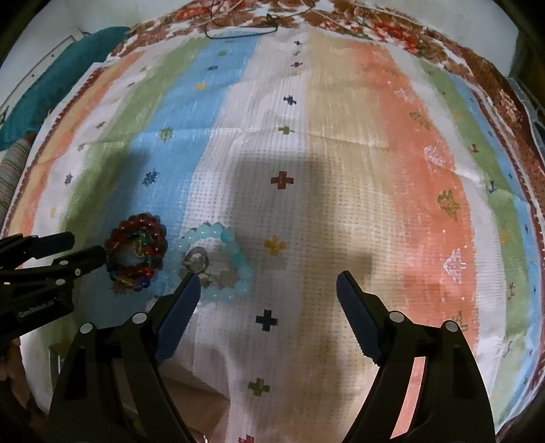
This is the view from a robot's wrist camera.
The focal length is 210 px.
The actual distance between the spot at pixel <426, 168> and the spot at pixel <137, 364> is close to 28.6 centimeters.
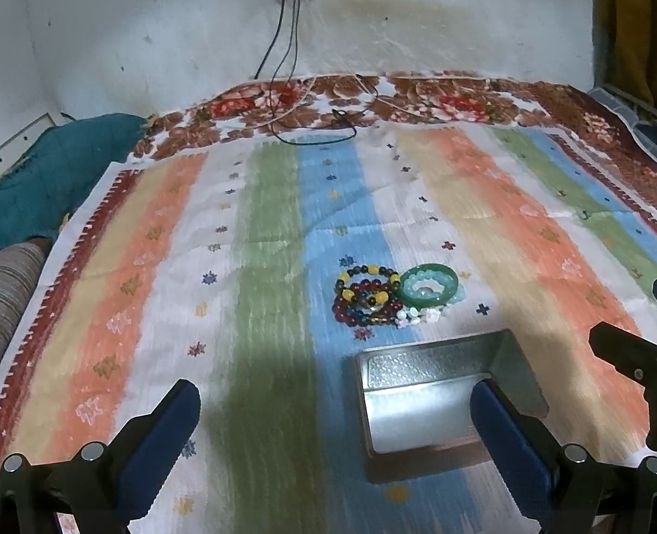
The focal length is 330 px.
The actual distance between the spot at pixel <229, 229> and the spot at pixel <358, 30> is close to 80.9 centimeters.
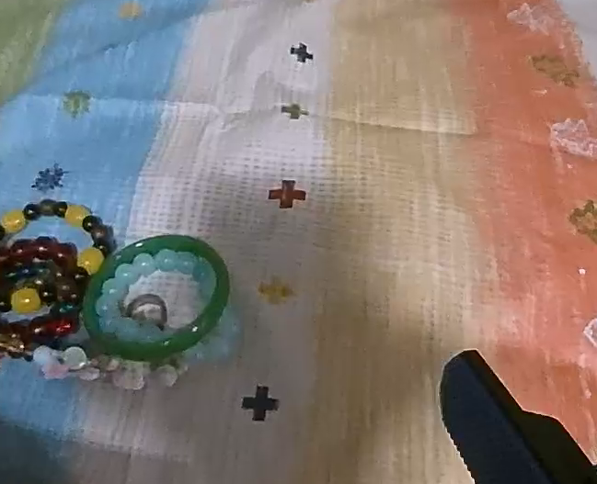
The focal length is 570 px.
The actual distance between the spot at pixel <78, 343> and the spot at pixel <434, 195> is close to 20.6 centimeters.
